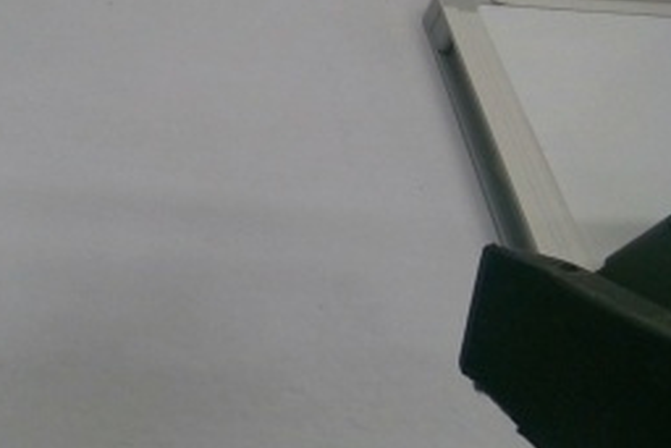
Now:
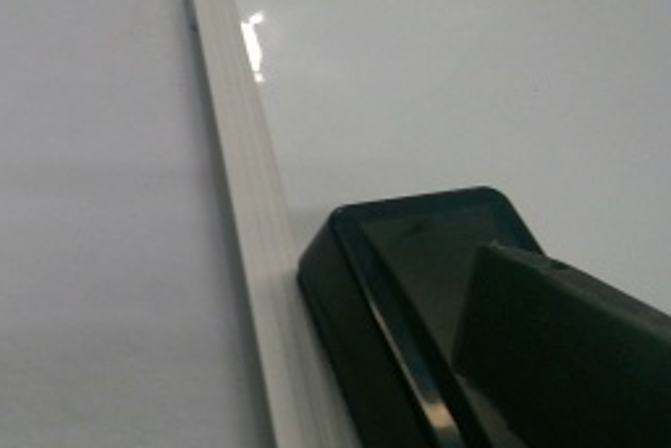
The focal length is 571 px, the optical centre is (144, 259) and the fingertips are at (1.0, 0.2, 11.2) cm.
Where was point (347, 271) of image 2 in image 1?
out of view
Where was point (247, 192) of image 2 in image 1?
[535, 201]
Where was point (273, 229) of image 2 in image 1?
[565, 236]
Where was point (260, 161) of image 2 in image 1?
[539, 174]
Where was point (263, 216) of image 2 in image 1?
[553, 224]
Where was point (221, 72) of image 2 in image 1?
[489, 94]
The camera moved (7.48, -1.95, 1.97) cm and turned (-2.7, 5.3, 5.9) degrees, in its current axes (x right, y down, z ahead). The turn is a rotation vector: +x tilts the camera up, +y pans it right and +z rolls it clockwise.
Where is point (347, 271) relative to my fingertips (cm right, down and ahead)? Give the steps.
Match in image 1: out of view, so can't triangulate
Estimated depth ≈ 13.0 cm
Right of the camera = (x - centre x) * depth / focal length = (347 - 144) * 13.0 / 571 = 4.6 cm
Down from the camera = (y - centre y) * depth / focal length = (271 - 259) * 13.0 / 571 = 0.3 cm
From the fingertips = (right, down, depth) - fingertips = (4.6, 0.3, 13.0) - (1.0, 0.2, 11.2) = (3.6, 0.1, 1.8) cm
Between the fingers? no
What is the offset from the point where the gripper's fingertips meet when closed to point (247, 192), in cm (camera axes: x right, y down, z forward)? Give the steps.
Match in image 1: (535, 201)
Lens distortion: small
With the camera's turn undone = (535, 201) rotated by (2.7, -5.3, -5.9) degrees = (456, 142)
Disparity in x = 456 - 247 = 209 px
Pixels from centre = 456 - 144 = 312 px
Depth = (focal length * move right - pixels from centre * move ahead) / disparity = (571 * 7.48 - 312 * 1.97) / 209 = (4271.08 - 614.64) / 209 = 3656.44 / 209 = 17.5 cm
Right of the camera = (x - centre x) * depth / focal length = (247 - 144) * 17.5 / 571 = 3.2 cm
Down from the camera = (y - centre y) * depth / focal length = (192 - 259) * 17.5 / 571 = -2.1 cm
From the fingertips = (right, down, depth) - fingertips = (3.2, -2.1, 17.5) - (1.0, 0.2, 11.2) = (2.2, -2.3, 6.3) cm
Between the fingers? no
